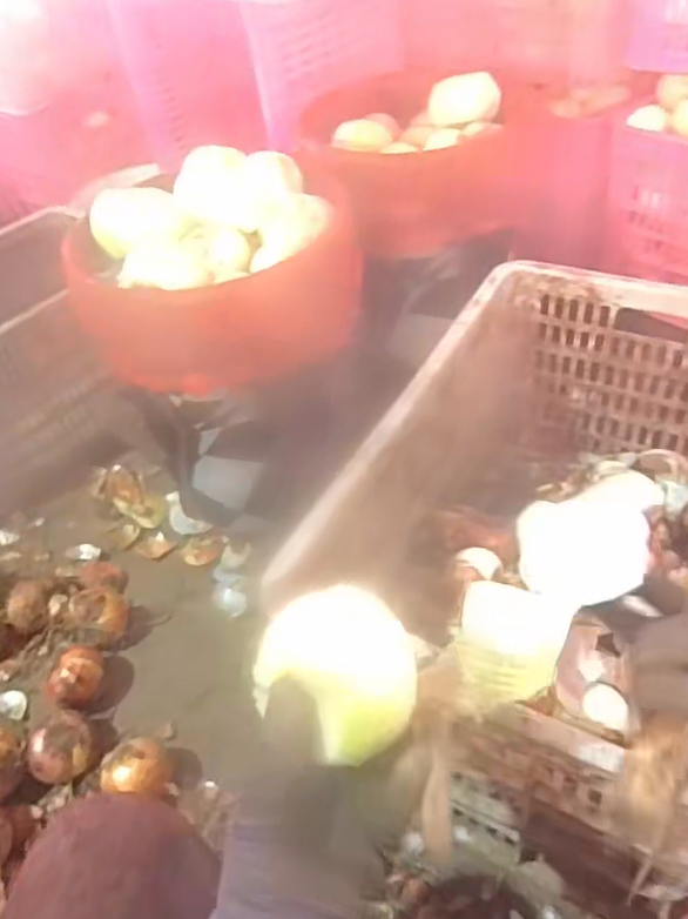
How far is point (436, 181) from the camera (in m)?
0.915
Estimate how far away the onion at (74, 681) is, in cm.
90.7
